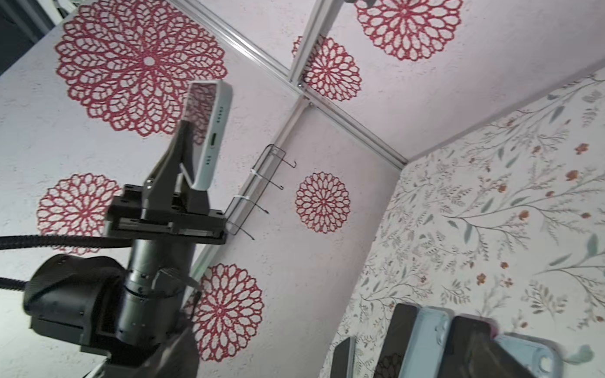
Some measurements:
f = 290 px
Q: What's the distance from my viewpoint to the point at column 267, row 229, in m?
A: It's roughly 0.798 metres from the lens.
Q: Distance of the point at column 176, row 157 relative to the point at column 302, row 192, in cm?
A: 57.2 centimetres or so.
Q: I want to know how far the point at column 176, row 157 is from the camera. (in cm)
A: The depth is 28.3 centimetres.
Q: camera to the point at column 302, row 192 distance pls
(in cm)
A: About 84.1 centimetres.
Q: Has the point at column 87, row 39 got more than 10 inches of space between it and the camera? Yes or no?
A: yes
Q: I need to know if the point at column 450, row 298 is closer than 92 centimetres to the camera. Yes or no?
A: yes
